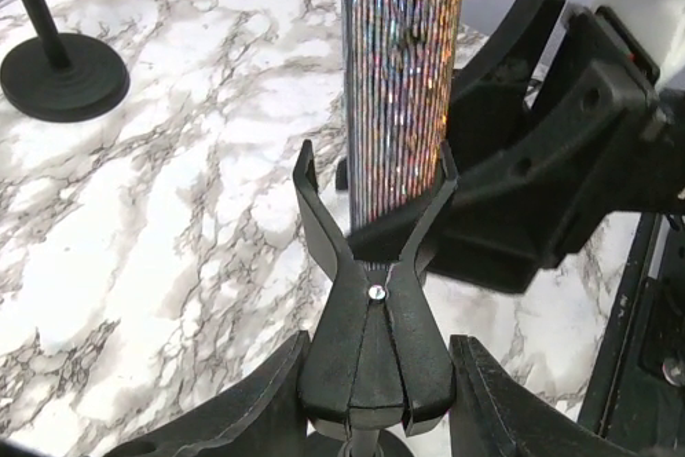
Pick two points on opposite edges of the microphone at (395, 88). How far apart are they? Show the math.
Real size ~ 3.7 cm
Endpoints: (345, 88), (450, 88)
Size in pixels = 450 - 345 = 105 px
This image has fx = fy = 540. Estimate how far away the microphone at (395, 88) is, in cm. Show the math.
Depth = focal length * real size / size in pixels = 540 * 3.7 / 105 = 19.0 cm
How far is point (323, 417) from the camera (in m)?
0.117
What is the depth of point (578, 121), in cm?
17.9
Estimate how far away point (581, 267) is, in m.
0.557
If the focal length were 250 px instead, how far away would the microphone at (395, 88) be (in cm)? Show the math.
Depth = focal length * real size / size in pixels = 250 * 3.7 / 105 = 8.8 cm
